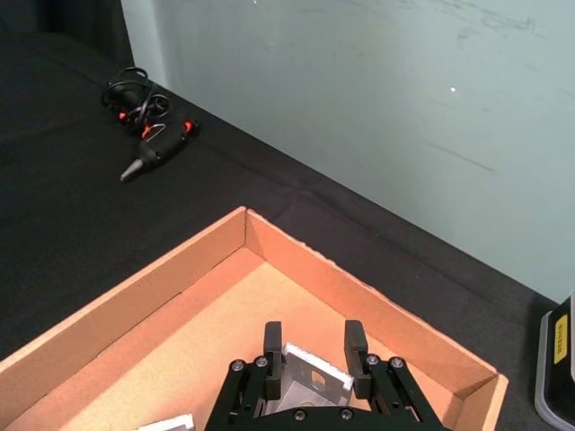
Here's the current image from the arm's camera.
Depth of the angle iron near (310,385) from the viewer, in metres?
0.156 m
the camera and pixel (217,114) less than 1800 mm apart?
yes
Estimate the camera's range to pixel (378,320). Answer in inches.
9.2 in
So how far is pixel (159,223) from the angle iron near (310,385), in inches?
7.9 in
